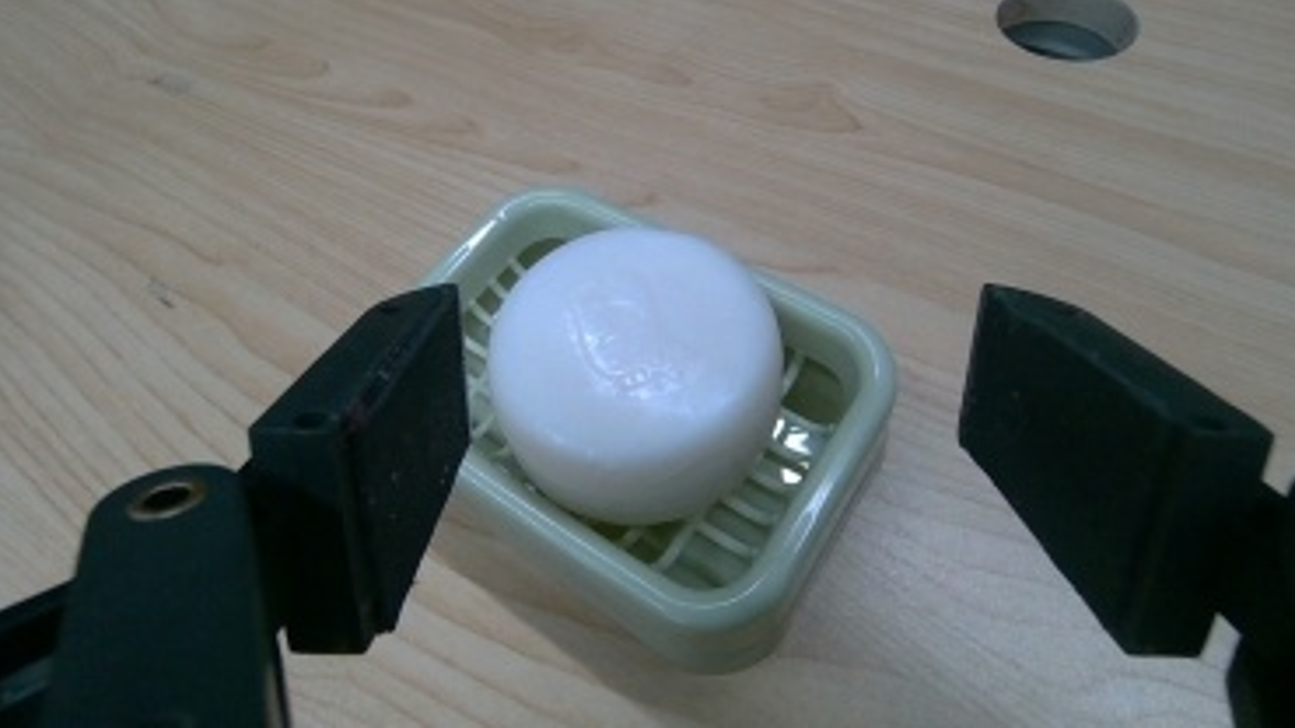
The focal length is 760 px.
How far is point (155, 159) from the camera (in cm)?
30.3
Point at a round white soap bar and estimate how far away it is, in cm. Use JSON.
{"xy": [635, 348], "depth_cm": 16.0}
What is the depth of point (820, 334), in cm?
18.5
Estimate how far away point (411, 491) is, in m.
0.082
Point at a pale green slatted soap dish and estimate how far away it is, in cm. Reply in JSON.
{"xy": [694, 579], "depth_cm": 15.9}
